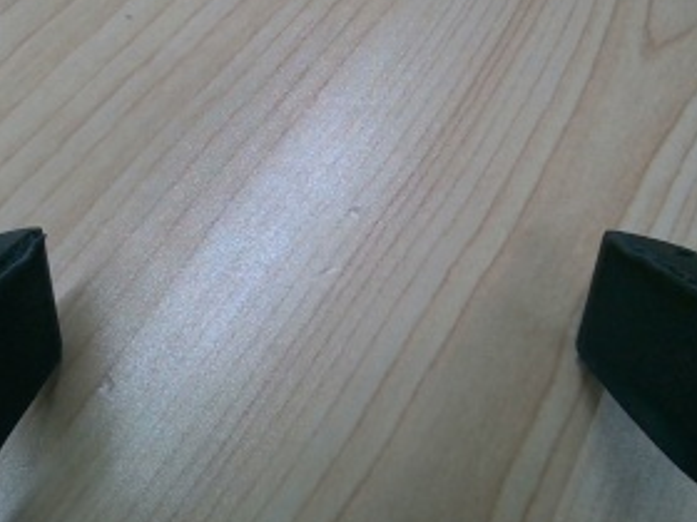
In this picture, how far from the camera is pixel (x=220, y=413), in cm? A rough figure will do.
9 centimetres
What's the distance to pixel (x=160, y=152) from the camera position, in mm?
109 millimetres
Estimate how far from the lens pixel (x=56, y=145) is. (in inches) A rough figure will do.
4 inches
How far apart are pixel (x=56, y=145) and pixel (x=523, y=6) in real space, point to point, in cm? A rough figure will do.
11 centimetres
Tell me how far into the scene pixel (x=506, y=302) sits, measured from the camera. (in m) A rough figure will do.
0.11 metres
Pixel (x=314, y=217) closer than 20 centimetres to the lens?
yes
